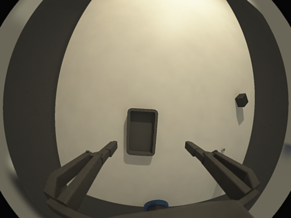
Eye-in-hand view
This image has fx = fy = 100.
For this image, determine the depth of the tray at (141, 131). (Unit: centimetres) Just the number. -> 24
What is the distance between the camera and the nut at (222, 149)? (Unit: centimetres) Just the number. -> 24
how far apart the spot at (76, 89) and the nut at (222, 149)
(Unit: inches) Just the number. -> 19
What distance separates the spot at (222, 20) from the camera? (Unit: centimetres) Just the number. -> 23
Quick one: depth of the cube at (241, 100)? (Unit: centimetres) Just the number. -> 22
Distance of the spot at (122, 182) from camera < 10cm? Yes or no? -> no
